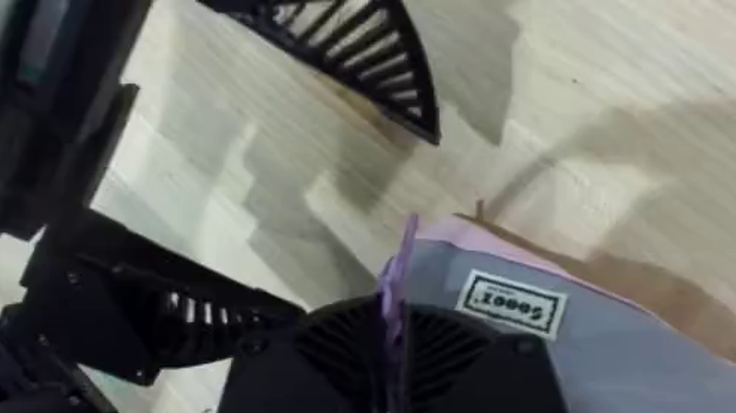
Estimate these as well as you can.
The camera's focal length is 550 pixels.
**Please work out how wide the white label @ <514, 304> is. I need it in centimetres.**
about 1.7 centimetres

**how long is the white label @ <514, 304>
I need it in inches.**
about 1.5 inches

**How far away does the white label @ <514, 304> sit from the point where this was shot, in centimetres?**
about 20.8 centimetres

